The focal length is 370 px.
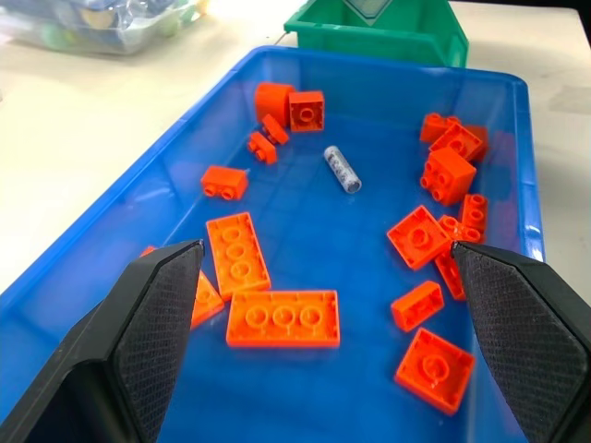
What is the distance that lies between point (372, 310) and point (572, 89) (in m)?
0.372

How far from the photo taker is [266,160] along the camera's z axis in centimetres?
30.1

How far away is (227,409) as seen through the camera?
7.13 inches

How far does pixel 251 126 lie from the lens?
13.10 inches

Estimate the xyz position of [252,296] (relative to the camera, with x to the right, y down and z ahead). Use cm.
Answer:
(-2.5, 4.1, 20.8)

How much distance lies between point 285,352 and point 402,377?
6.2cm

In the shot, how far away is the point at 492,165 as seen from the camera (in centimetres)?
26.1

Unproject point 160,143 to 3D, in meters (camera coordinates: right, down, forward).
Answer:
(-0.087, -0.052, 0.232)

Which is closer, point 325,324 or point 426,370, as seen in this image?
point 426,370

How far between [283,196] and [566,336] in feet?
0.750

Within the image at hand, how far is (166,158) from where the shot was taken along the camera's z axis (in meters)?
0.235

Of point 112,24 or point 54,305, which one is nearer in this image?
point 54,305

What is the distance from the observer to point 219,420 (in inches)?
7.01

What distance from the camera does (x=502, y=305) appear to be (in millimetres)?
79

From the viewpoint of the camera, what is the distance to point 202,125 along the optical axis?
0.266 meters

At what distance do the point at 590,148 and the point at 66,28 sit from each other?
0.585m

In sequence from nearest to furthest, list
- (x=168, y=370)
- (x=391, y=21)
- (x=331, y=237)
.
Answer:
(x=168, y=370) → (x=331, y=237) → (x=391, y=21)

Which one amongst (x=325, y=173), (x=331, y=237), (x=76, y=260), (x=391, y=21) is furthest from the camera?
(x=391, y=21)

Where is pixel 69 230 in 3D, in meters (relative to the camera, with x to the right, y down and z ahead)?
(-0.116, 0.003, 0.185)

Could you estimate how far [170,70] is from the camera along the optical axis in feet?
1.448

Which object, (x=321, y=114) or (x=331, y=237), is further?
(x=321, y=114)
